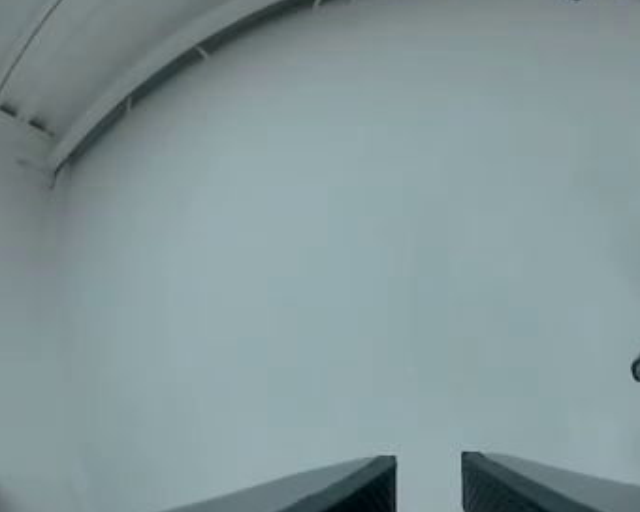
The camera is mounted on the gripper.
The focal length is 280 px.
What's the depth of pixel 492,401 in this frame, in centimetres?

52.0 cm.

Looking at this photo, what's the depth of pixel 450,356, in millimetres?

596 mm.

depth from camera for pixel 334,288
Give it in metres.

0.766 m.

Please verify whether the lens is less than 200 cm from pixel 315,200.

Yes.

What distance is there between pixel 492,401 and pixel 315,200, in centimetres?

72.2 cm.

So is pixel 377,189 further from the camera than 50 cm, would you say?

Yes.

